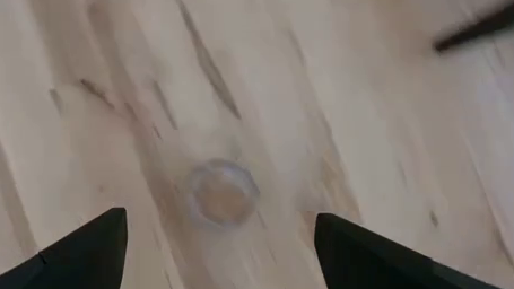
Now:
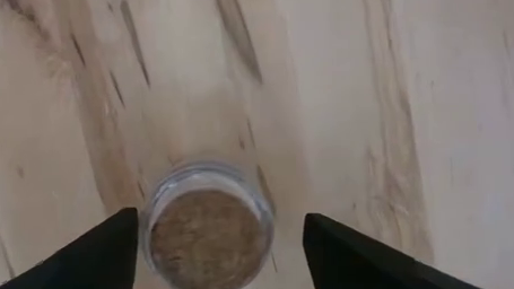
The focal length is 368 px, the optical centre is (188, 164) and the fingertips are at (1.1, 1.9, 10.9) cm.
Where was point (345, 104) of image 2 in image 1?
[289, 123]
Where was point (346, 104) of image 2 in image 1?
[290, 123]
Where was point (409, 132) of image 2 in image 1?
[330, 135]
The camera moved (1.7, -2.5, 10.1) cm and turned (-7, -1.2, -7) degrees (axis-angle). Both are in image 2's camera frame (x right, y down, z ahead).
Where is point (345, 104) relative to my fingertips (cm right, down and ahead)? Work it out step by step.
In image 1: (289, 123)
Lens distortion: small
Without the rotation = (289, 123) rotated by (7, 1.2, 7) degrees = (307, 90)
Shift in x = 307 - 345 = -38 px
Pixels from centre = 307 - 188 = 119 px
Depth = (focal length · move right - pixels from centre · move ahead) / shift = (368 · 1.7 - 119 · 10.1) / (-38) = (625.6 - 1201.9) / (-38) = -576.3 / (-38) = 15.2 cm
Right of the camera = (x - centre x) · depth / focal length = (345 - 188) · 15.2 / 368 = 6.5 cm
Down from the camera = (y - centre y) · depth / focal length = (104 - 164) · 15.2 / 368 = -2.5 cm
Offset = (right, down, depth) - fingertips = (6.5, -2.5, 15.2) - (1.1, 1.9, 10.9) = (5.4, -4.4, 4.3) cm
Between the fingers? no
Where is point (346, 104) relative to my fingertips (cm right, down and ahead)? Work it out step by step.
In image 1: (290, 123)
Lens distortion: small
Without the rotation = (290, 123) rotated by (7, 1.2, 7) degrees = (308, 90)
Shift in x = 308 - 346 = -38 px
Pixels from centre = 308 - 188 = 120 px
Depth = (focal length · move right - pixels from centre · move ahead) / shift = (368 · 1.7 - 120 · 10.1) / (-38) = (625.6 - 1212) / (-38) = -586.4 / (-38) = 15.4 cm
Right of the camera = (x - centre x) · depth / focal length = (346 - 188) · 15.4 / 368 = 6.6 cm
Down from the camera = (y - centre y) · depth / focal length = (104 - 164) · 15.4 / 368 = -2.5 cm
Offset = (right, down, depth) - fingertips = (6.6, -2.5, 15.4) - (1.1, 1.9, 10.9) = (5.5, -4.4, 4.5) cm
Between the fingers? no
